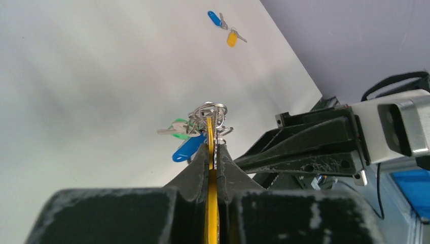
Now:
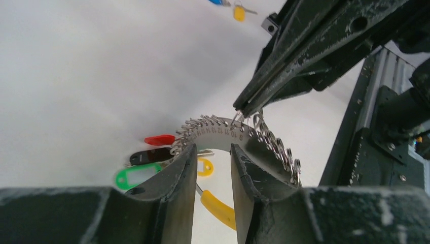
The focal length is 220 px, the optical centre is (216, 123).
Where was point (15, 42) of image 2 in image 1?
[48, 26]
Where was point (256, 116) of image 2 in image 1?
moved
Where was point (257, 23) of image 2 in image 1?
[243, 51]
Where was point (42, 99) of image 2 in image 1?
[64, 81]
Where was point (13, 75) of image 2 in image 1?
[44, 56]
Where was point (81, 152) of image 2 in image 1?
[86, 130]
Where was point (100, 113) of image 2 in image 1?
[104, 103]
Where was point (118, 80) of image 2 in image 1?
[122, 78]
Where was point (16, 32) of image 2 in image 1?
[50, 16]
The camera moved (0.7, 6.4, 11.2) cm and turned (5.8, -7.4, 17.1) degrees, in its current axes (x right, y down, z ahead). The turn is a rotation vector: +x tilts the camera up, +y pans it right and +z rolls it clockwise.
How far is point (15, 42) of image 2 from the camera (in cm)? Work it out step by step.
In image 1: (48, 26)
Lens distortion: small
Without the rotation = (48, 26) rotated by (-5.8, 7.4, -17.1) degrees = (77, 101)
Parallax in x = 77 - 15 = 62 px
Pixels from centre = 77 - 216 = -139 px
Depth = (focal length * move right - pixels from centre * move ahead) / parallax = (220 * 0.7 - (-139) * 11.2) / 62 = (154 - (-1556.8)) / 62 = 1710.8 / 62 = 27.6 cm
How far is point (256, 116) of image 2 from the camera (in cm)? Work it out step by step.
In image 1: it moved, so can't triangulate
Depth ~ 15.9 cm
